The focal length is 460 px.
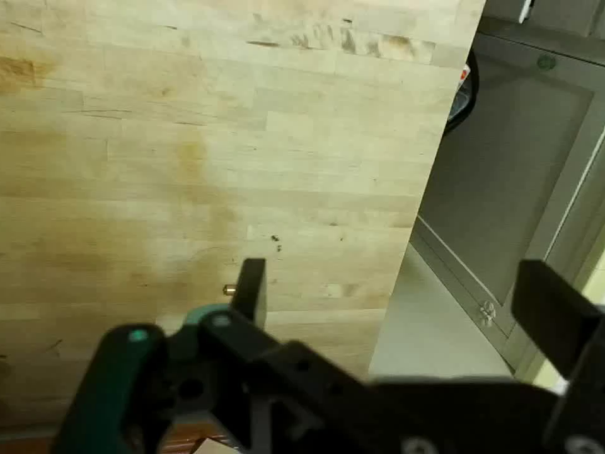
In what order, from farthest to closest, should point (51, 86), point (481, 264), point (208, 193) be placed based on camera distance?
1. point (481, 264)
2. point (208, 193)
3. point (51, 86)

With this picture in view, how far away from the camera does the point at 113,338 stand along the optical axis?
10.7 cm

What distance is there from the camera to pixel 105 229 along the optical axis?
0.52 metres

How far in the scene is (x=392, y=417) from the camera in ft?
0.24

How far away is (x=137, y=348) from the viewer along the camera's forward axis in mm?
102

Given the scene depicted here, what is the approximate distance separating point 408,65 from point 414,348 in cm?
66.8

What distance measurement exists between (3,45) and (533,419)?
489mm

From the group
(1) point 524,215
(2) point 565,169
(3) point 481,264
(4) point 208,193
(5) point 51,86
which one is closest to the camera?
(5) point 51,86

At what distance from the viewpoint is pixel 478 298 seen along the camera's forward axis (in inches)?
45.21

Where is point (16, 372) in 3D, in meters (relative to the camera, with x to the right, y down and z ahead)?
(-0.364, 0.185, 0.587)

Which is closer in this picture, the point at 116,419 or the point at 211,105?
the point at 116,419

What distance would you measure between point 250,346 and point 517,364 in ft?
3.46

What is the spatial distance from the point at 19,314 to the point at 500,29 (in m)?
1.18

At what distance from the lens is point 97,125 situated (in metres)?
0.46

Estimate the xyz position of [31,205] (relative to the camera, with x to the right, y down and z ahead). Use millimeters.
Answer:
(-286, -23, 487)

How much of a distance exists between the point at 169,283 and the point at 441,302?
2.683 ft

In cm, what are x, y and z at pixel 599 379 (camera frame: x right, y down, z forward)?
(5.6, 2.9, 8.7)

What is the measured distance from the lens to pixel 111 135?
472 mm

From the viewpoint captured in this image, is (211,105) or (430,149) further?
(430,149)

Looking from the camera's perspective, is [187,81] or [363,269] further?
[363,269]

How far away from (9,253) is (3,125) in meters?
0.15

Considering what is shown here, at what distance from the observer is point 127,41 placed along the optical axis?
1.420 feet

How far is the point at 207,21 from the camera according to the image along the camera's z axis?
441 mm
